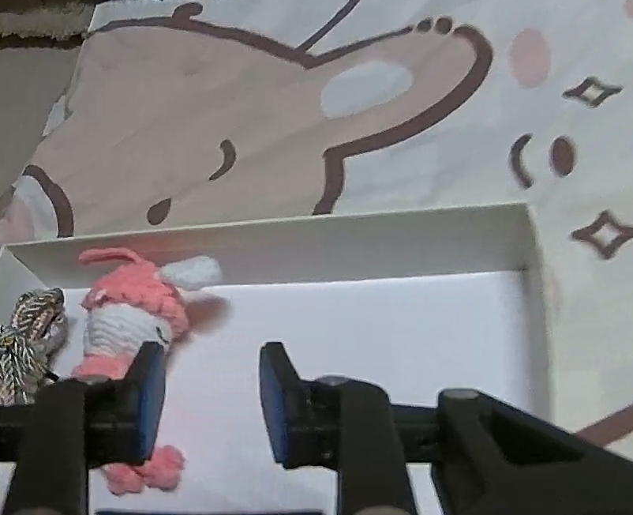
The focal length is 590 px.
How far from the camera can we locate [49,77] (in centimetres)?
55.1

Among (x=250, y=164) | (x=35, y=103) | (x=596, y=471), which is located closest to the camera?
(x=596, y=471)

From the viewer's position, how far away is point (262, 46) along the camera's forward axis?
439mm

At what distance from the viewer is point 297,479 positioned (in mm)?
255

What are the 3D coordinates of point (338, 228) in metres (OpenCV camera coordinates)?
(0.011, -0.014, 0.282)

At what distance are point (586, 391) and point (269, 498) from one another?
0.149 meters

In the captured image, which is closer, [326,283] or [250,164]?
[326,283]

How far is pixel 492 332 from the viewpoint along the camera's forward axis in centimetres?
26.9

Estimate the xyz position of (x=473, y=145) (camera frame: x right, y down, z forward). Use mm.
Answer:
(93, -63, 331)

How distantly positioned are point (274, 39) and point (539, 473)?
423 millimetres

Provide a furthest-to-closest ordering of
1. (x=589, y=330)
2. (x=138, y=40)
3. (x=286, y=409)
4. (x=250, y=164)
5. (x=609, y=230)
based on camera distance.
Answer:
(x=138, y=40) → (x=250, y=164) → (x=609, y=230) → (x=589, y=330) → (x=286, y=409)

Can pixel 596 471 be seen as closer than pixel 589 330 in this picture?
Yes

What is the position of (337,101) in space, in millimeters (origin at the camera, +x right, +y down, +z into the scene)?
(16, -104, 387)

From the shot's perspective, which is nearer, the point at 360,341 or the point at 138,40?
the point at 360,341

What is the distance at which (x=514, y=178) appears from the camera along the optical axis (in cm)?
31.0

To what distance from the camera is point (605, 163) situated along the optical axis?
0.294 meters

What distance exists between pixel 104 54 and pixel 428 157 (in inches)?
11.69

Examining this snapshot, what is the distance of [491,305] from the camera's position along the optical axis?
27.7 cm

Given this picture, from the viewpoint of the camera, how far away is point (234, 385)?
29.3 centimetres

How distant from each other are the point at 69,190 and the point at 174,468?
233 millimetres

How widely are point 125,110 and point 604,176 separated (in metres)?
0.346

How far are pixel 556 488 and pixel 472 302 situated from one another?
0.221 metres

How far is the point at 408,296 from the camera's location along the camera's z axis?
0.961ft
